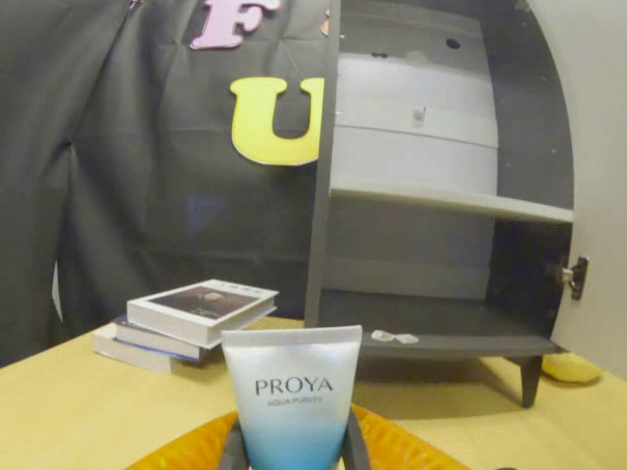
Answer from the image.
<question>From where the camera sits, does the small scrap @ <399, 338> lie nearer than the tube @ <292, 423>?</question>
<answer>nope</answer>
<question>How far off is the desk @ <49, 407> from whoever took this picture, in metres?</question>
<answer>0.290m</answer>
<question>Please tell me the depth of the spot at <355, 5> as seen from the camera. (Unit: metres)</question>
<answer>0.689m</answer>
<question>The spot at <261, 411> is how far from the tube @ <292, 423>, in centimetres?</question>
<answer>1.3cm</answer>
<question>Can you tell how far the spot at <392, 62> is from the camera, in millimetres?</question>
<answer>691mm</answer>
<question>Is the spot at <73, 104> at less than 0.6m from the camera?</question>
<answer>nope</answer>
